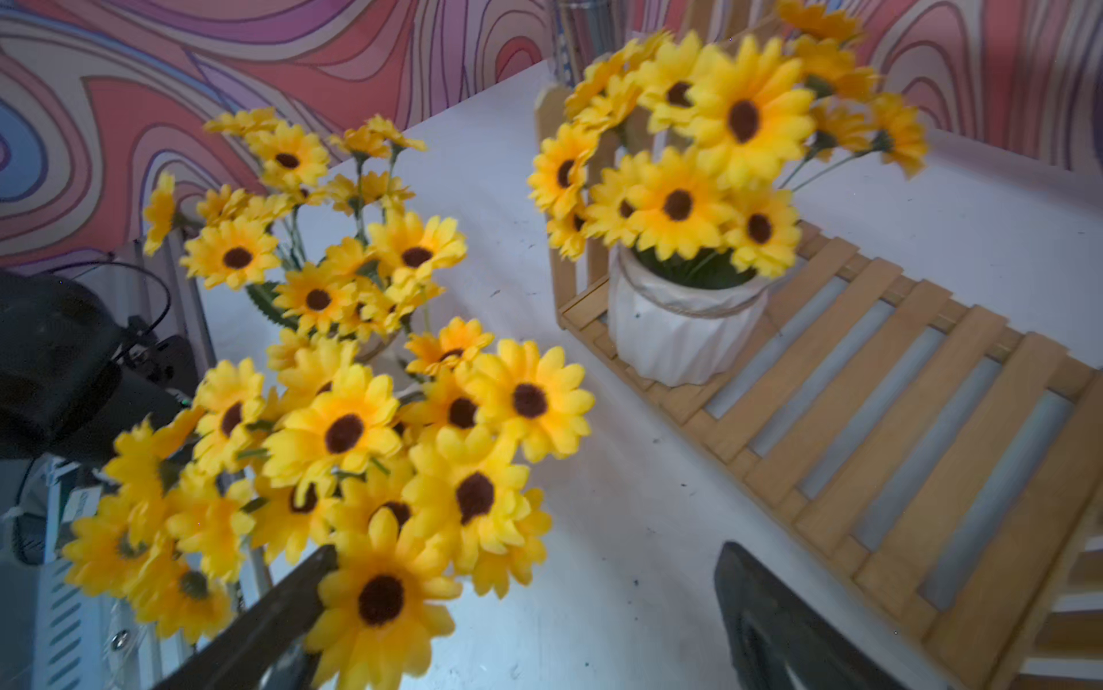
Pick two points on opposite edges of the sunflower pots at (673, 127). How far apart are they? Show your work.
Physical size ≈ 10.7 cm
Edges: (604, 60), (797, 247)
Size in pixels = sqrt((797 - 604)^2 + (247 - 60)^2) = 269 px
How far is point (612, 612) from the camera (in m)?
0.213
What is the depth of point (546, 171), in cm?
17.3
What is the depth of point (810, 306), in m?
0.298
